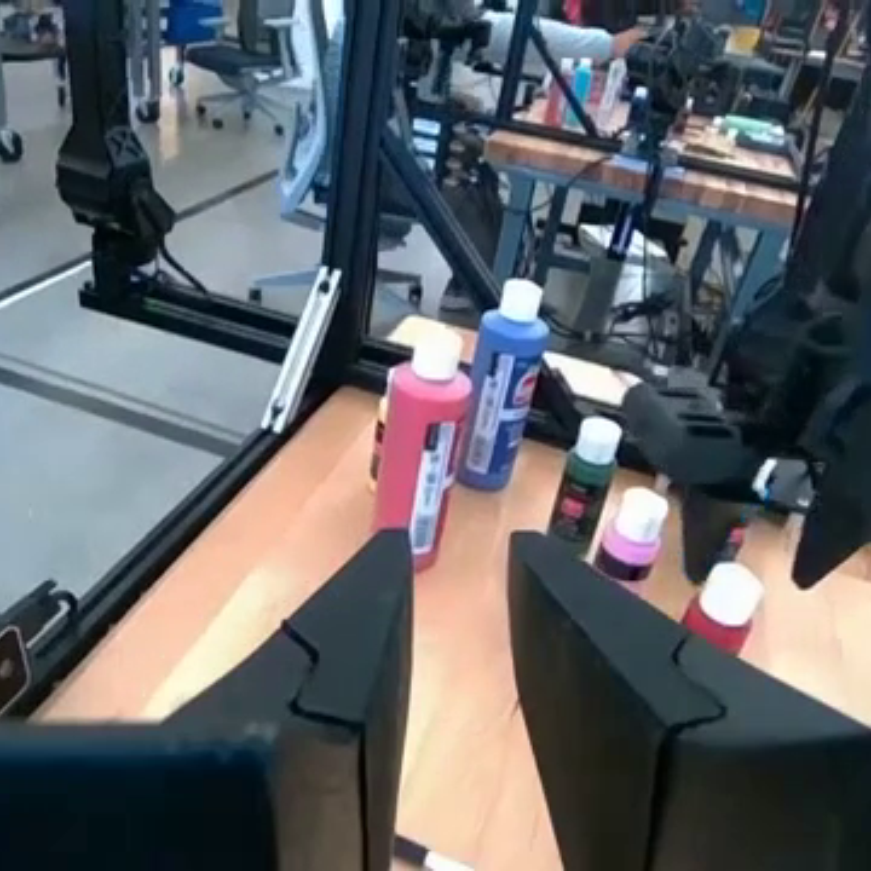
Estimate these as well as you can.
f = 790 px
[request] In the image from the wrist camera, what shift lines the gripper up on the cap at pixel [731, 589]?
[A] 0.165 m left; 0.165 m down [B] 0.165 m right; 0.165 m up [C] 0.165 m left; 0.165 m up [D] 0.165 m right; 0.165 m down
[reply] D
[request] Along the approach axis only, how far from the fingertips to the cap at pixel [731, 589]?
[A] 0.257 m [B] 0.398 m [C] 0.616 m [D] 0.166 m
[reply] A
